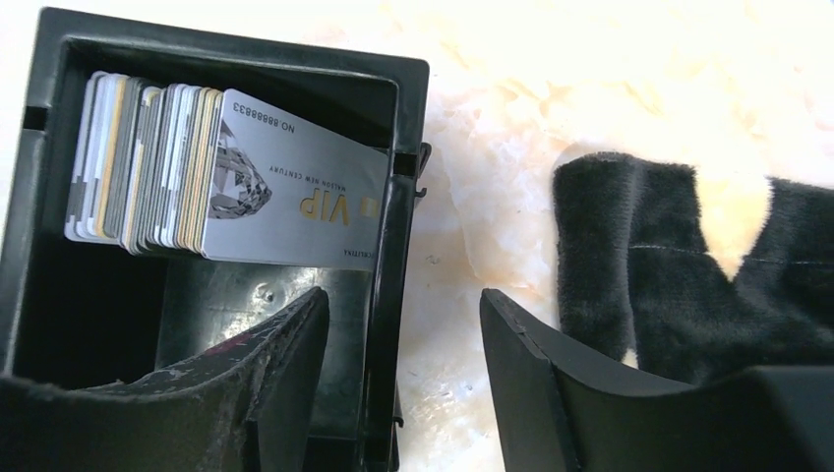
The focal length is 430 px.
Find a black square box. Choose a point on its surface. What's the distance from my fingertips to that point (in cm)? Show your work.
Where the fingertips would meet: at (405, 297), depth ≈ 14.9 cm
Black square box: at (105, 310), depth ≈ 15.3 cm
Forward = object depth - fingertip depth = 15.3 - 14.9 = 0.4 cm
Right of the fingertips ≈ -11.0 cm
Down from the fingertips ≈ 0.6 cm
Straight-line distance = √(forward² + right² + down²) = √(0.4² + (-11.0)² + 0.6²) = 11.0 cm
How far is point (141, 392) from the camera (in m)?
0.062
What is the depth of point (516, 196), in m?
0.217
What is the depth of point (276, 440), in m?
0.094
